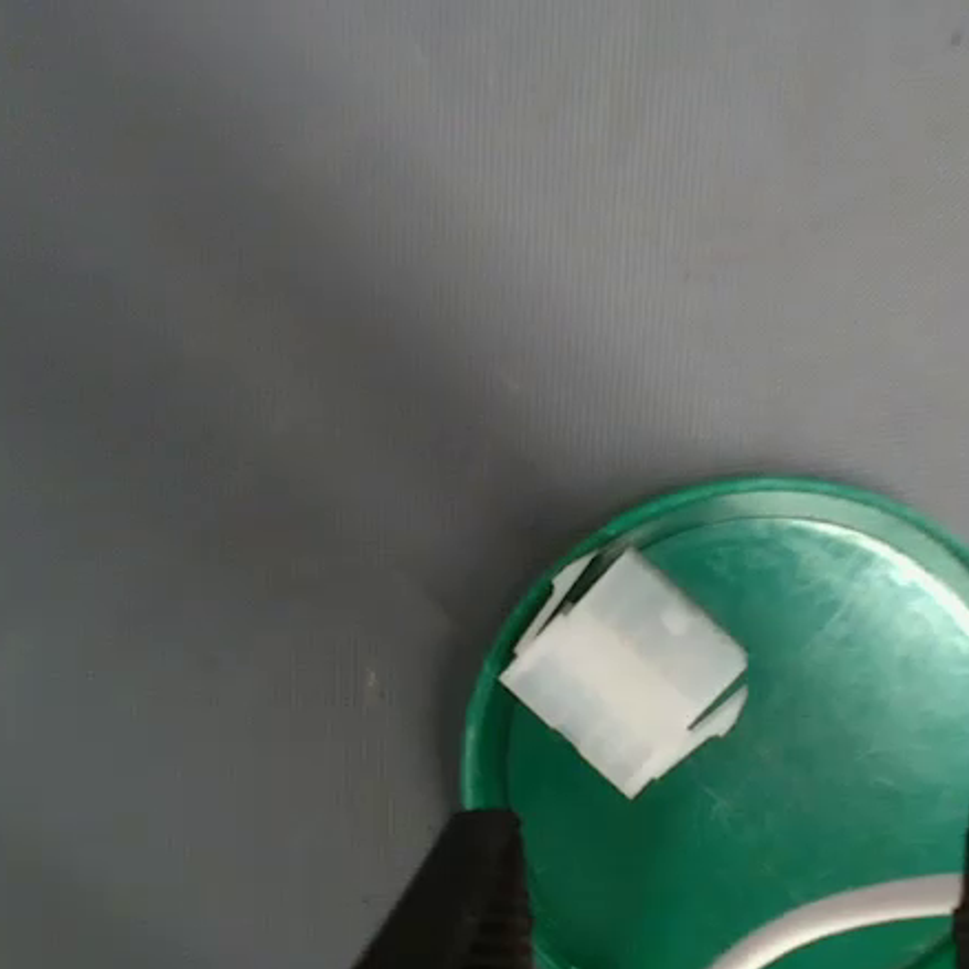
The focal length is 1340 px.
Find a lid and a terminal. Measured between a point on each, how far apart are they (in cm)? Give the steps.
Lid: pixel (899, 663), depth ≈ 19.9 cm
Terminal: pixel (630, 667), depth ≈ 19.6 cm
Offset across the image ≈ 4.0 cm
Depth offset = 19.9 − 19.6 = 0.3 cm
Distance = √(offset across the image² + depth offset²) = √(4.0² + 0.3²) = 4.0 cm
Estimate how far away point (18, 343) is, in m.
0.19
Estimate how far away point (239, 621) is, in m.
0.20
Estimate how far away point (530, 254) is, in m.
0.19
